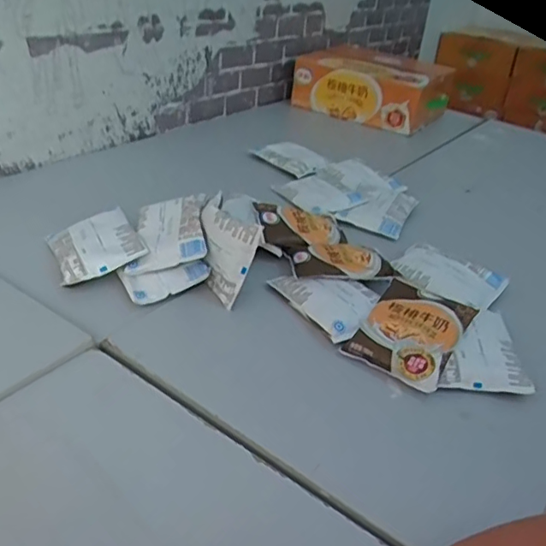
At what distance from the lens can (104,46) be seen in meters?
0.892

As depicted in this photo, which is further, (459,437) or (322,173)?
(322,173)

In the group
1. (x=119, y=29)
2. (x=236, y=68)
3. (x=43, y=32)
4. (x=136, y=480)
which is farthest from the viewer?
(x=236, y=68)

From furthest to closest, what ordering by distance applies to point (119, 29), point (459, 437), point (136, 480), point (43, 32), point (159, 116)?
point (159, 116), point (119, 29), point (43, 32), point (459, 437), point (136, 480)

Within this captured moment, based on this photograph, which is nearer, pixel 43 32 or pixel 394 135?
pixel 43 32

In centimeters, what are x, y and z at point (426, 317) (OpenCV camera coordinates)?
(15.7, 4.6, 56.4)

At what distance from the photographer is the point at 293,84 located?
130.9 cm

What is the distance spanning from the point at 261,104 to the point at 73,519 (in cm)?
106.9

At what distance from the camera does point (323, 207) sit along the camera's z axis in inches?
31.54

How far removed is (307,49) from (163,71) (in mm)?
478

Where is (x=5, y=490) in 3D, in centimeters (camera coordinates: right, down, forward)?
(-18.7, 15.2, 38.8)

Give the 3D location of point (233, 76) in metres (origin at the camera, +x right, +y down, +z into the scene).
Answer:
(-0.086, -0.423, 1.185)

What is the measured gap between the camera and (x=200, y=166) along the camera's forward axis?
1.006 m

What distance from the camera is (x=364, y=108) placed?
1.225m

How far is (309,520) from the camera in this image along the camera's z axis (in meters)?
0.405

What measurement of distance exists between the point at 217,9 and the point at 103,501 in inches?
37.59

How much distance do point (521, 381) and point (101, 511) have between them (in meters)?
0.387

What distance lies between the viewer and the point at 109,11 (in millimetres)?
880

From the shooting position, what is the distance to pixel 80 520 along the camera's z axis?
0.385m

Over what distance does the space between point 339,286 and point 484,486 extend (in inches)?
9.66

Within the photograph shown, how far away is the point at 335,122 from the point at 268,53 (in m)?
0.222

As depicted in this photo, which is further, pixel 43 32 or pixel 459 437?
pixel 43 32

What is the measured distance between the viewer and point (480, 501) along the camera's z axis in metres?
0.509
